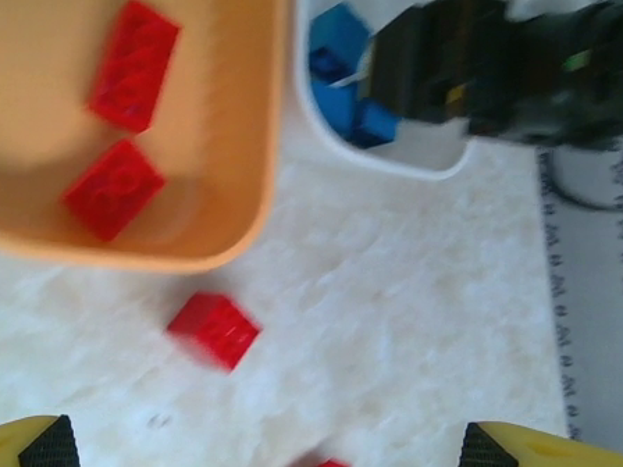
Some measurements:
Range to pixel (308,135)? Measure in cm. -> It's 32.4 centimetres away.
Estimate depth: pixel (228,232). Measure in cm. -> Estimated at 28.4 centimetres.
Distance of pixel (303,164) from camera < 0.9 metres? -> yes
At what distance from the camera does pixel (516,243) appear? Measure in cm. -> 54.9 centimetres.
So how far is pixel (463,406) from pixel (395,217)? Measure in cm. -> Looks like 17.8 centimetres.
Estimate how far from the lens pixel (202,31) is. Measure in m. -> Somewhere near 0.335 metres.
